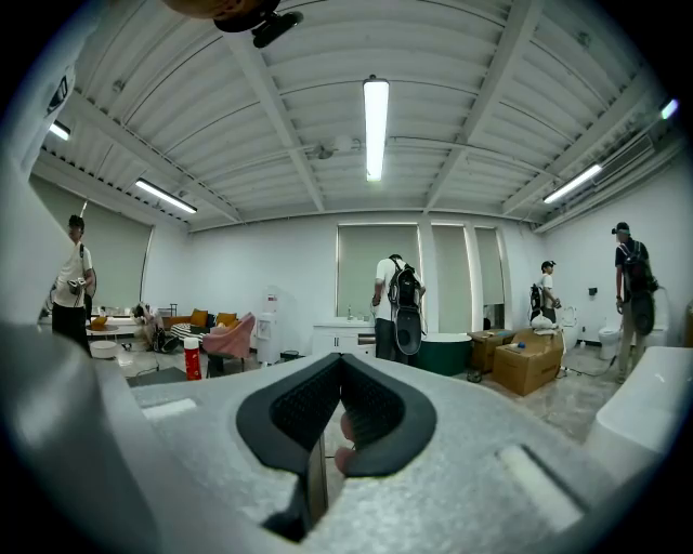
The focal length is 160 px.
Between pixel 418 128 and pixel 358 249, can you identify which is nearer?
pixel 418 128

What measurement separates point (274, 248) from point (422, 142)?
3.040 meters

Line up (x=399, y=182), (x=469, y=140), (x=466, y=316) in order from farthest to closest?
(x=466, y=316)
(x=399, y=182)
(x=469, y=140)

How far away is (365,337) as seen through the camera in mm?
2220

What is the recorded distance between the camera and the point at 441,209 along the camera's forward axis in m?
2.759

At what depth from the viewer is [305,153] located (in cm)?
182.9

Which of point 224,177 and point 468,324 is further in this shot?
point 468,324

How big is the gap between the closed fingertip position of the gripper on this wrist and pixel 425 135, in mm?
2371

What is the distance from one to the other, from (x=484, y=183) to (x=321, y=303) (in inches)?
142.28

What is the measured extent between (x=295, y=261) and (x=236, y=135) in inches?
88.58

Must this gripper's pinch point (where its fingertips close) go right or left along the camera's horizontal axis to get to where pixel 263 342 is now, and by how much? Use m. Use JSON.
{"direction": "left", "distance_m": 1.329}

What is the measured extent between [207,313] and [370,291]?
3.565 meters

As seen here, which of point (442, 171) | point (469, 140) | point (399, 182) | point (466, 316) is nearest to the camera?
point (469, 140)

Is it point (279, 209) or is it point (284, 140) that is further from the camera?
point (279, 209)

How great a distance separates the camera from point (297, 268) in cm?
309.9

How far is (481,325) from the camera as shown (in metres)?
2.564

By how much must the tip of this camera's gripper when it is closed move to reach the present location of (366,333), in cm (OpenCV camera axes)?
(32.5, 79.7, 212.0)

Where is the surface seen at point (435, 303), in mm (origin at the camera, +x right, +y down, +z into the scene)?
(1688, 551, 2769)

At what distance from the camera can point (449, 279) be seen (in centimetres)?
288.6

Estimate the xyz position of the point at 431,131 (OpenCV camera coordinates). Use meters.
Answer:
(1.006, -1.636, 1.403)

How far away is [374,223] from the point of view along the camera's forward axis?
313.7cm

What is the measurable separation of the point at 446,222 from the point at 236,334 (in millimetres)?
4176

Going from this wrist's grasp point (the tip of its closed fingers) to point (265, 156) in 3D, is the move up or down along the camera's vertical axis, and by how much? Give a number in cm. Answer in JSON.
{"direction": "up", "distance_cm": 154.2}

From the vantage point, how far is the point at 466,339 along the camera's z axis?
6.851ft

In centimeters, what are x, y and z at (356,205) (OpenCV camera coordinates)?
(23.9, -128.1, 293.0)

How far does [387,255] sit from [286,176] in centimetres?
223.3

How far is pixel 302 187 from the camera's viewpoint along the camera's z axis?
258.7cm
